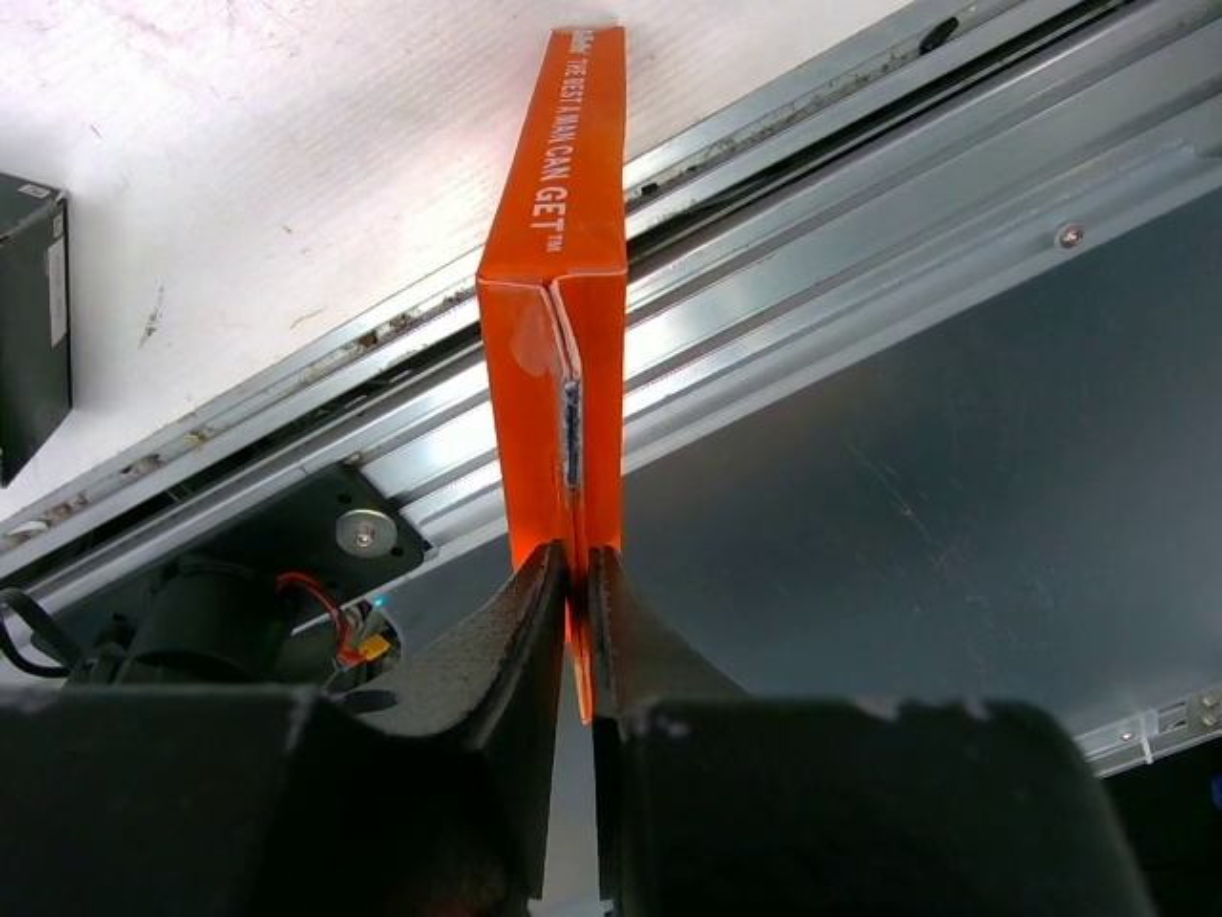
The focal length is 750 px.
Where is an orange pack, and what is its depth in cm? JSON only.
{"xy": [554, 268], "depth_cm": 11.4}
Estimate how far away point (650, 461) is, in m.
0.366
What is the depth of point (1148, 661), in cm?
52.0
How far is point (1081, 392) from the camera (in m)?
0.373
